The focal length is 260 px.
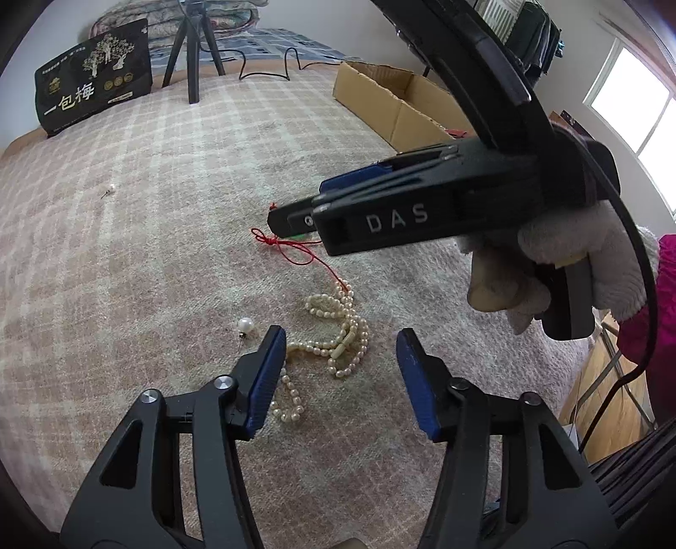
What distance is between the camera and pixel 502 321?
7.32 inches

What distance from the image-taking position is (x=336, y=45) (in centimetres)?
130.5

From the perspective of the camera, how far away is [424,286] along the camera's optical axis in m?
0.185

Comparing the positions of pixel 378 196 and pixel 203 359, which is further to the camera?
pixel 203 359

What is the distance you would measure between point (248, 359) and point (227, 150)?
211mm

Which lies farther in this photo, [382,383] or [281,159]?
[281,159]

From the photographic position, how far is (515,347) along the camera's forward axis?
174mm

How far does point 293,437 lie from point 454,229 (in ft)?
0.403

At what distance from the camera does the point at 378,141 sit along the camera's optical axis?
0.947ft

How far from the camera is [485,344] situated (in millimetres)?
170

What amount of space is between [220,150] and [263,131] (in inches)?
2.25

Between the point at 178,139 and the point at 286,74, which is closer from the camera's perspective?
the point at 178,139

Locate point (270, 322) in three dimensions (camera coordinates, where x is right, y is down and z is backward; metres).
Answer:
(-0.039, 0.032, -0.146)

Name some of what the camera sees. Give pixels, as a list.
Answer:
- magenta sleeve (663, 304)

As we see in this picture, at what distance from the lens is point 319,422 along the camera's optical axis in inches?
4.75

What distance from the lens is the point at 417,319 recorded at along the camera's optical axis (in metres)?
0.169

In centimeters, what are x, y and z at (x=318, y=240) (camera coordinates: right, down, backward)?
(-1.4, -1.8, -18.6)

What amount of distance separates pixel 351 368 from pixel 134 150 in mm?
299
